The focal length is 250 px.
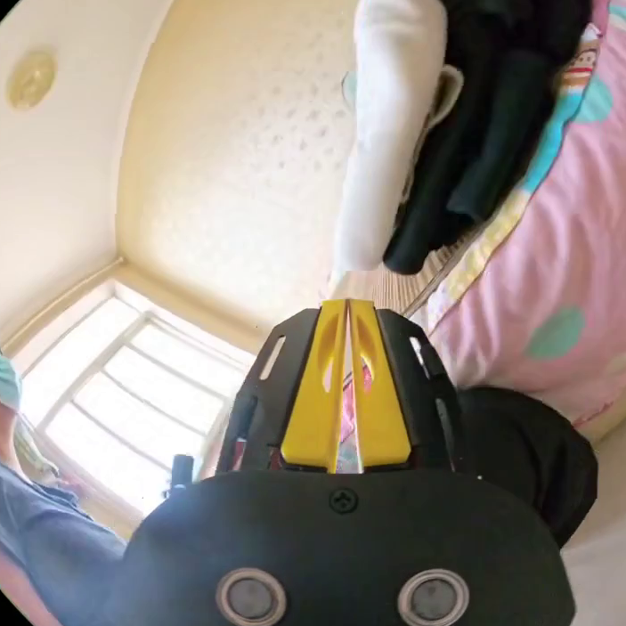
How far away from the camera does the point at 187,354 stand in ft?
7.76

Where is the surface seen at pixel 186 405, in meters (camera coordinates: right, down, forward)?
(-1.140, 0.815, 2.007)

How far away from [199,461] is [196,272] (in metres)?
1.70

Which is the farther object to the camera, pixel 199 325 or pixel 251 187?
pixel 199 325

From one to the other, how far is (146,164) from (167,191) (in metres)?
0.37

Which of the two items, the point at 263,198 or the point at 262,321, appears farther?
the point at 262,321

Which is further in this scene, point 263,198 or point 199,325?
point 199,325

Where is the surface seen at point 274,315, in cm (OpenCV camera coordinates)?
(-36.9, 2.6, 239.1)

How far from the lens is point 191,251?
2199 millimetres

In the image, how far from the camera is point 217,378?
7.633ft

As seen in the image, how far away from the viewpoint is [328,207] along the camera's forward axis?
1617 mm

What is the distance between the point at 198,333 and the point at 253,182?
154.8cm

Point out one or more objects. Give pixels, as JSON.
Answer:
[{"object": "bright window", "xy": [137, 406]}, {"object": "white long pants", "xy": [387, 113]}, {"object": "black garment", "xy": [494, 93]}]

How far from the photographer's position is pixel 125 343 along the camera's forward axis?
2.14 m

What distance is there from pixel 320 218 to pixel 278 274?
0.63 m

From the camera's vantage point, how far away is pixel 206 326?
94.51 inches

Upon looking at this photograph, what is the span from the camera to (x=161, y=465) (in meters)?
1.57

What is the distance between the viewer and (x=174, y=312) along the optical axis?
7.759 feet
